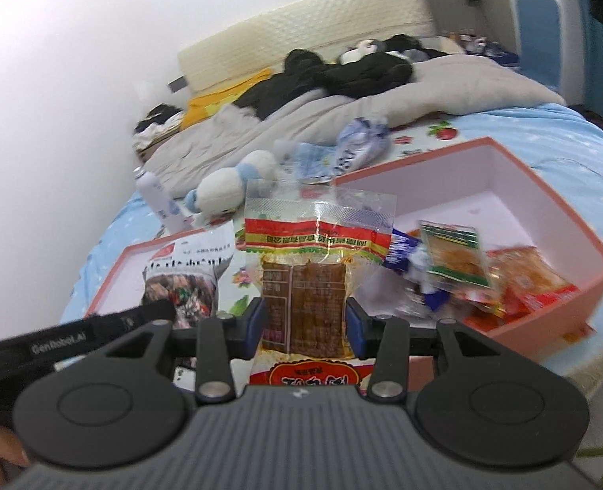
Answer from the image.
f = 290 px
**Question:** Camera-to-spot at pixel (316, 22) range? (in millimetres)
**Answer:** 1557 millimeters

**Question:** How far from the camera would you say the spot at pixel (440, 63) is? (in millimetres)
**Answer:** 906 millimeters

**Question:** Calculate the distance from the spot at pixel (500, 97) to the spot at pixel (316, 22). (in millimetres)
**Answer:** 1479 millimeters

**Question:** depth of the spot at pixel (495, 112) relative to the spot at pixel (268, 373), how much more
(in millimetres)
**Answer:** 540 millimeters

**Question:** How far away does the spot at pixel (193, 33) sit from the point where this was shot? (in millimetres)
**Answer:** 1669 millimeters

**Question:** For this image, determine the depth of the spot at pixel (330, 1). (in millimetres)
**Answer:** 1448 millimeters

